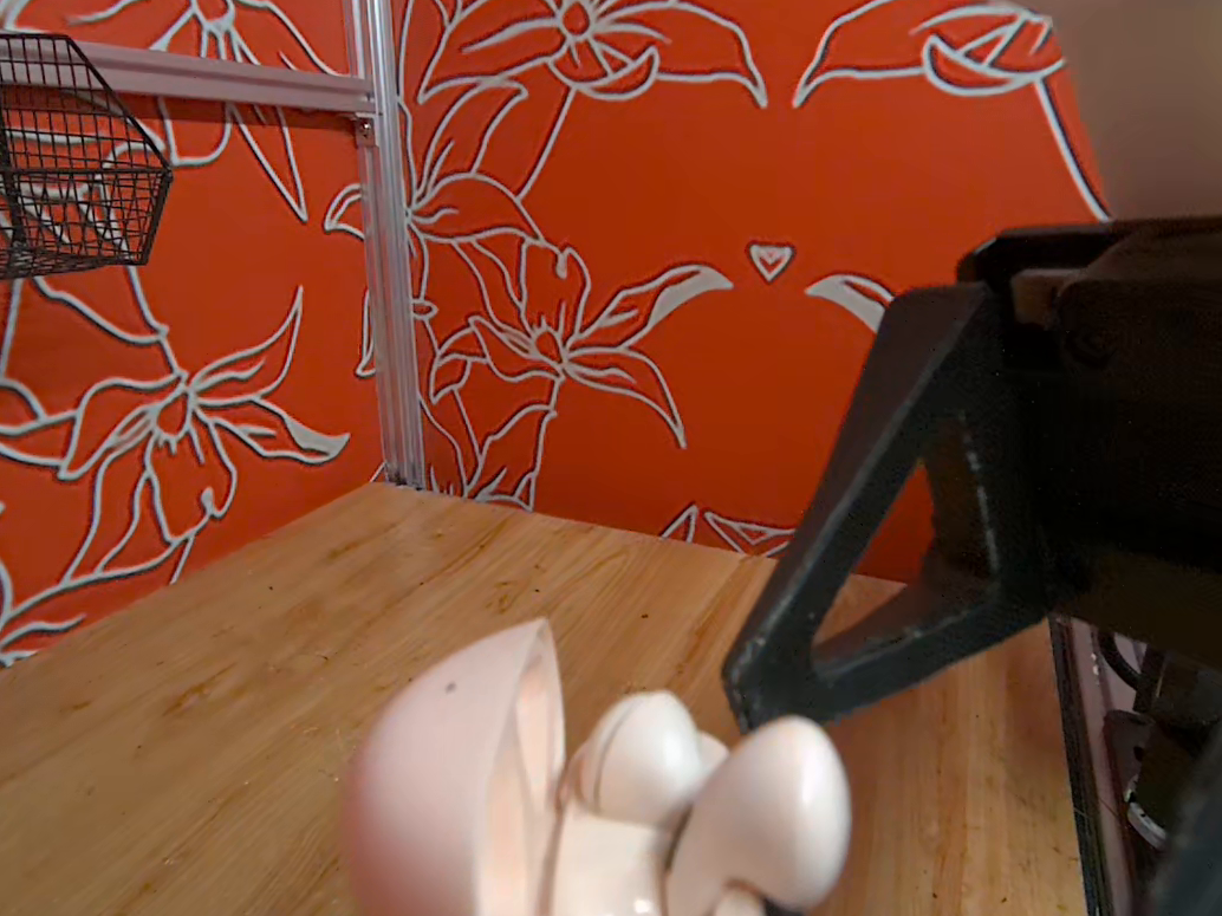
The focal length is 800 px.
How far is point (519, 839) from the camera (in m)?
0.075
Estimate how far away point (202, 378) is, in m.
0.725
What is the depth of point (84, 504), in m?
0.638
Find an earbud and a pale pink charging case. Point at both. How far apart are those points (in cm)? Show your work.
Earbud: pixel (787, 778), depth ~ 7.8 cm
Pale pink charging case: pixel (504, 887), depth ~ 7.1 cm
Difference across the image ~ 2.8 cm
Depth difference = 7.8 - 7.1 = 0.7 cm
Straight-line distance = sqrt(difference across the image**2 + depth difference**2) = sqrt(2.8**2 + 0.7**2) = 2.9 cm
